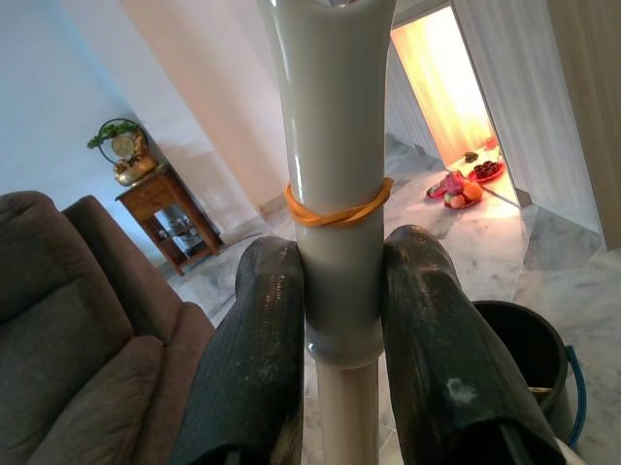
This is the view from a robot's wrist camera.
(1) Which sits further from the lens, the spot at column 590, row 213 or the spot at column 310, row 90?
Options: the spot at column 590, row 213 | the spot at column 310, row 90
Solution: the spot at column 590, row 213
(2) Work out how far the spot at column 503, row 80 is from the camera's viewpoint.
Options: 283.2 cm | 123.5 cm | 187.0 cm
Solution: 123.5 cm
(3) I need to know if the spot at column 503, row 108 is closer than 200 cm to the camera.
Options: No | Yes
Solution: Yes
(4) Estimate how far the spot at column 503, row 80 lies from the spot at column 512, row 120 in the physical scene.
Options: 28.2 cm | 7.0 cm | 14.0 cm | 3.5 cm
Solution: 14.0 cm
(5) From the camera's point of view, is the spot at column 512, row 120 or the spot at column 314, row 230 farther away?
Options: the spot at column 314, row 230 | the spot at column 512, row 120
Solution: the spot at column 512, row 120
(6) What depth does the camera see the spot at column 341, row 344 at?
Options: 4.6 cm | 9.7 cm
Solution: 9.7 cm
(7) Please estimate how far the spot at column 310, row 90 lies from the spot at column 341, row 344.
Options: 4.3 cm | 6.0 cm
Solution: 6.0 cm
